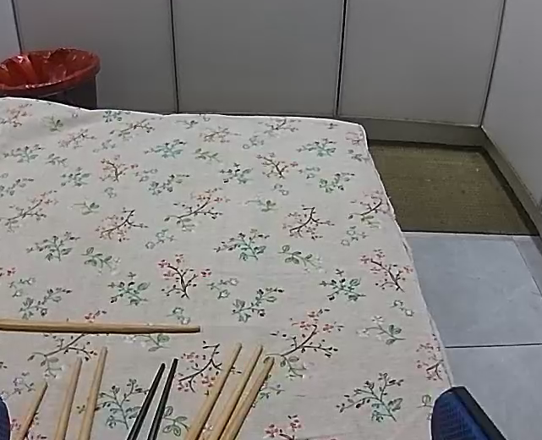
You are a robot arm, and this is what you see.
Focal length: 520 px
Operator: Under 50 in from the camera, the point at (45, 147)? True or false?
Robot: True.
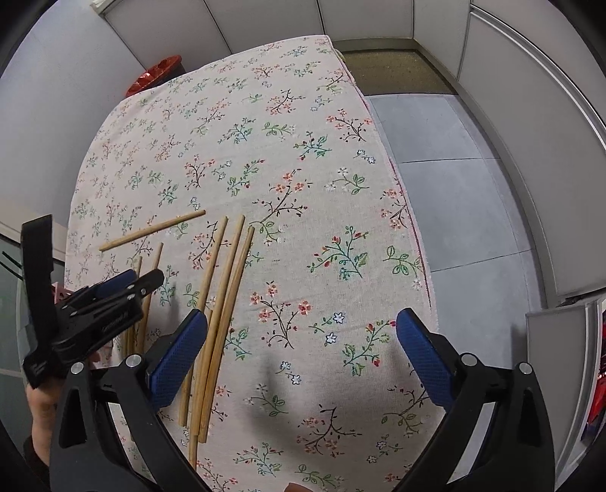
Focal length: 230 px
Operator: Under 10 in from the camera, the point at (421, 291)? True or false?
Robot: True.
